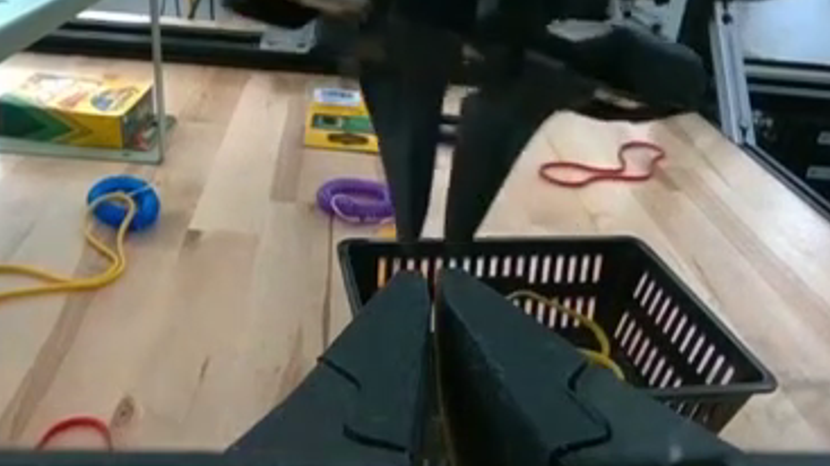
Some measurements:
**Question:** State the lateral offset of the purple coil located at (351,197) with respect to the gripper tips.
**Answer:** Left by 2.1 cm.

**Question:** How far to go forward till I'm level with the basket located at (602,274)?
**Answer:** 23.5 cm.

**Question:** Is the purple coil located at (351,197) still farther away than 15 cm along the line the tool tip is pointing? Yes or no?
**Answer:** Yes.

**Question:** left or right of the jaws: the basket located at (602,274)
**Answer:** Right.

